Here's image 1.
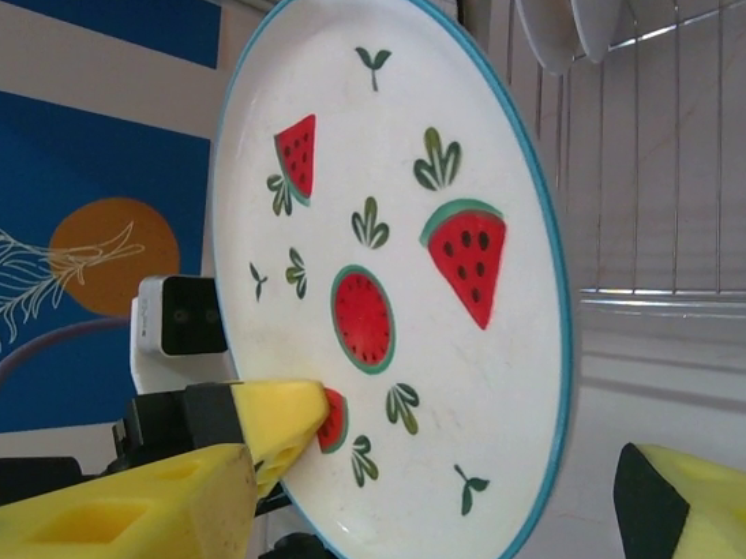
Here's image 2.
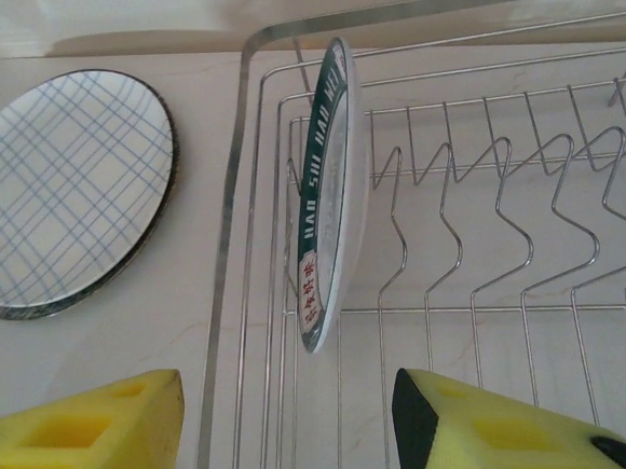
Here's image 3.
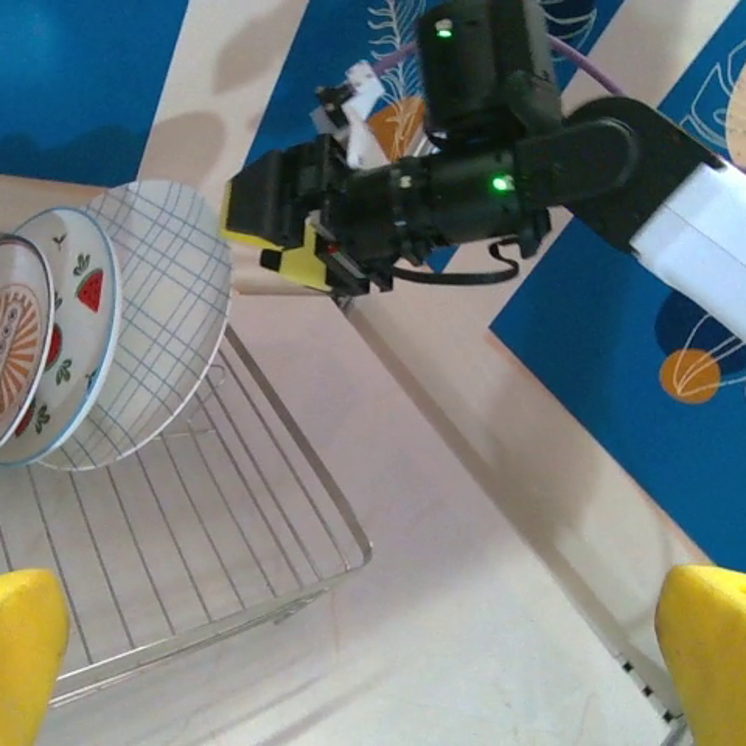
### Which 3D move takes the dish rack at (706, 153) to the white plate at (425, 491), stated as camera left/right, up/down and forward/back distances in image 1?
left 20.0 centimeters, down 16.0 centimeters and back 20.3 centimeters

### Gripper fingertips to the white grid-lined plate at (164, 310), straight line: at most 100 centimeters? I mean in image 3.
yes

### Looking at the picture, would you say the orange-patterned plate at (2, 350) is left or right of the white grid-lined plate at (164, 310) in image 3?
left

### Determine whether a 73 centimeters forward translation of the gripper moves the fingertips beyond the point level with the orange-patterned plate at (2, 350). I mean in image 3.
yes

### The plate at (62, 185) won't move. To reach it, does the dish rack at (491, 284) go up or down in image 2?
up

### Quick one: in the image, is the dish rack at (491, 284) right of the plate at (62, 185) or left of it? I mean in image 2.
right

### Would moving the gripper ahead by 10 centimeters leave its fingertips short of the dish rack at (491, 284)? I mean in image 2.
yes

